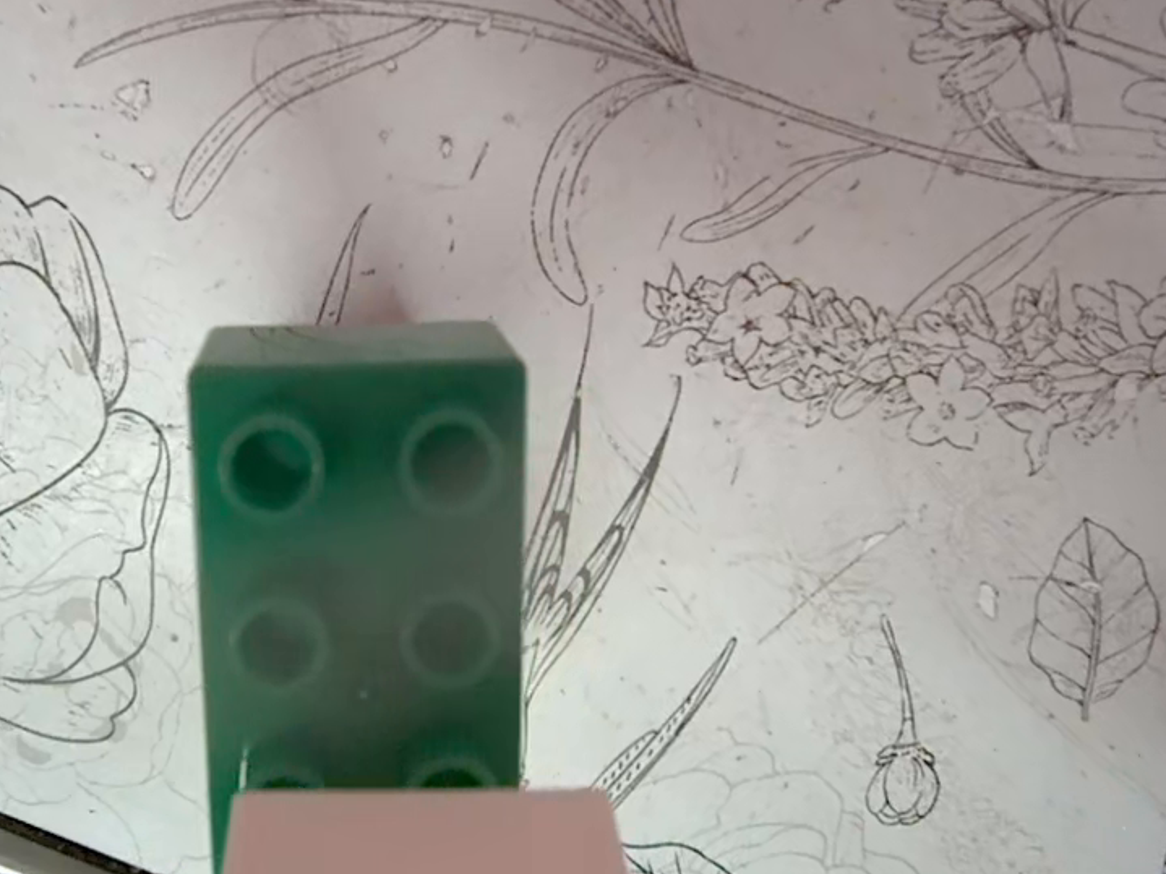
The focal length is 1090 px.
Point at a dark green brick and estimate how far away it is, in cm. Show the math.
Position in the image: (355, 435)
Edges: (200, 594), (520, 587)
Size in pixels = √((520 - 200)² + (594 - 587)²) = 320 px
Physical size ≈ 3.0 cm
Distance = focal length · physical size / size in pixels = 1090 · 3.0 / 320 = 10.2 cm
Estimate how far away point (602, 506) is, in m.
0.251
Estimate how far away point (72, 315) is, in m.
0.230
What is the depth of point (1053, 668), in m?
0.271
